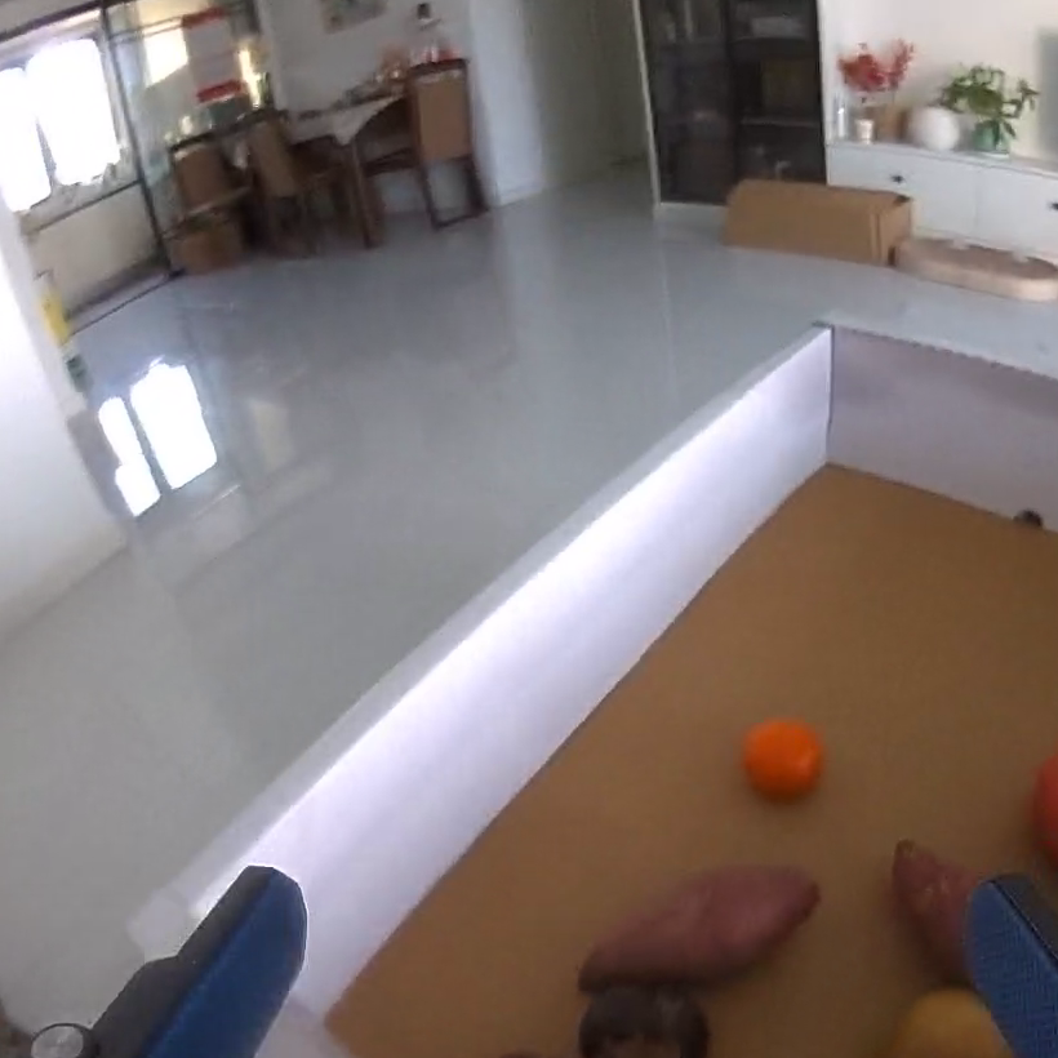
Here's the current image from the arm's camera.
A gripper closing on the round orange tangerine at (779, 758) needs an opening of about 3.3 cm.
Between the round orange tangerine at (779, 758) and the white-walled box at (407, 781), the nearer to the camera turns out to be the white-walled box.
